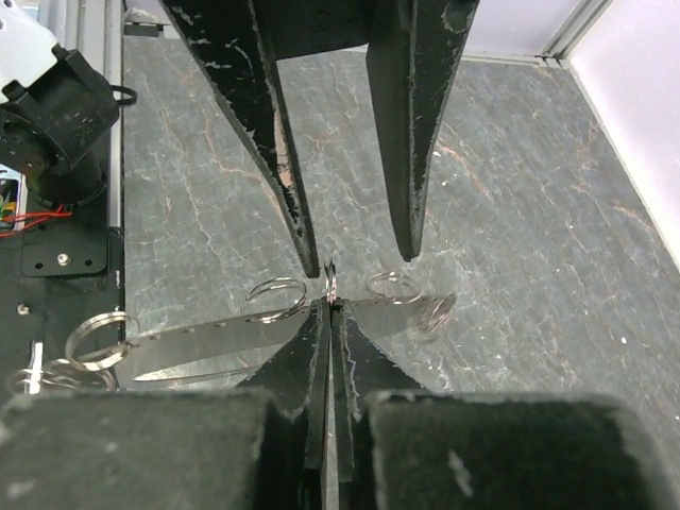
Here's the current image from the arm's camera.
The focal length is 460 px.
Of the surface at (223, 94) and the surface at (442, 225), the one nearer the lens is the surface at (223, 94).
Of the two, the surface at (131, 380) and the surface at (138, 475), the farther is the surface at (131, 380).
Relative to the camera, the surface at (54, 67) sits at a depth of 33 cm.
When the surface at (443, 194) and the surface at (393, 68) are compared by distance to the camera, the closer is the surface at (393, 68).
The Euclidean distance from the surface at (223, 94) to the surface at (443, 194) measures 49 cm.
